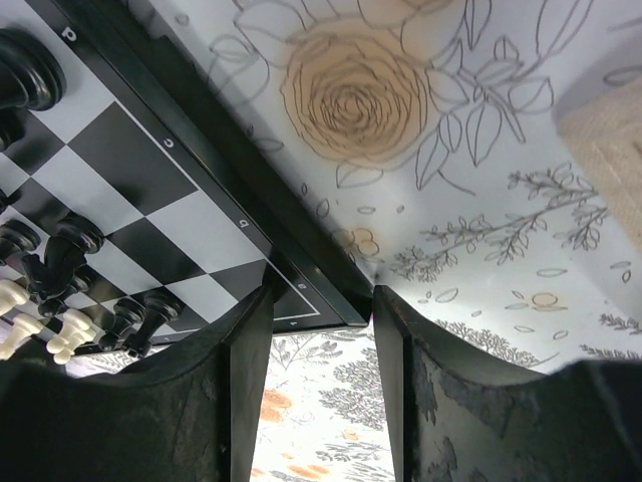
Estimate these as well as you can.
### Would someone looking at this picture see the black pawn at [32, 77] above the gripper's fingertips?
Yes

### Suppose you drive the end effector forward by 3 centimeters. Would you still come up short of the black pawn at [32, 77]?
No

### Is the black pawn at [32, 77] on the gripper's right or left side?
Left

